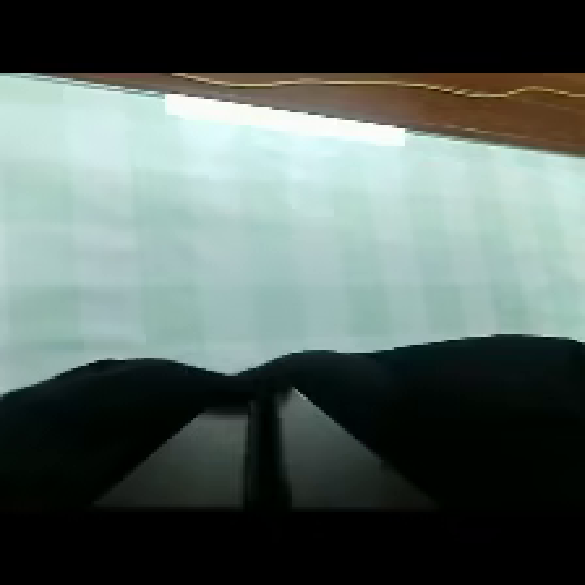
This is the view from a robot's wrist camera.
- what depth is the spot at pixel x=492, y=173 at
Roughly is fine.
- I'd estimate 56 centimetres.
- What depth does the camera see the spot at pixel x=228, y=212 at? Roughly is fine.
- Roughly 43 centimetres.
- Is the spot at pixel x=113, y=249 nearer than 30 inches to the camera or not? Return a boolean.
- True
